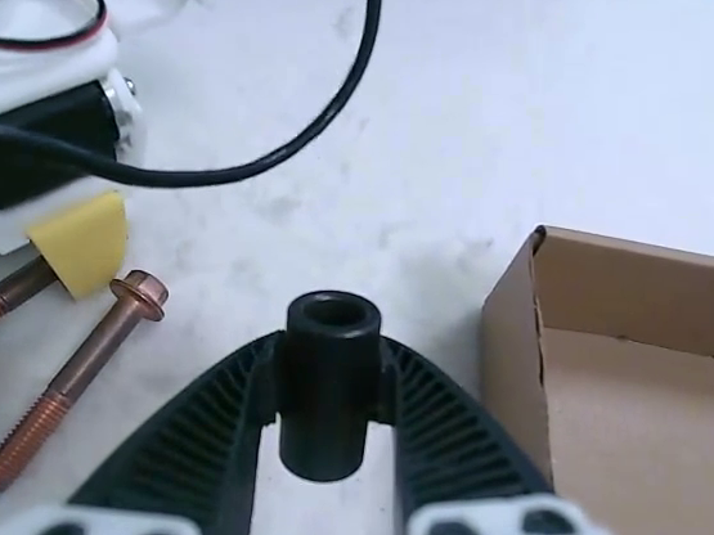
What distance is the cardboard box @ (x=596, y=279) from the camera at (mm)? approximately 196 millimeters
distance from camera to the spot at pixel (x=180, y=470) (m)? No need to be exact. approximately 0.09 meters
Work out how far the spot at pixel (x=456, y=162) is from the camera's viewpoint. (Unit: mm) approximately 266 millimeters
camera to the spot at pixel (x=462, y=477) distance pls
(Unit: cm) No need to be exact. approximately 9 centimeters
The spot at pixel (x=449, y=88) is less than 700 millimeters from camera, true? yes
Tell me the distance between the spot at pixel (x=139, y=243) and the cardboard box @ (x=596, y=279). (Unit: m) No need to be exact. approximately 0.16 meters
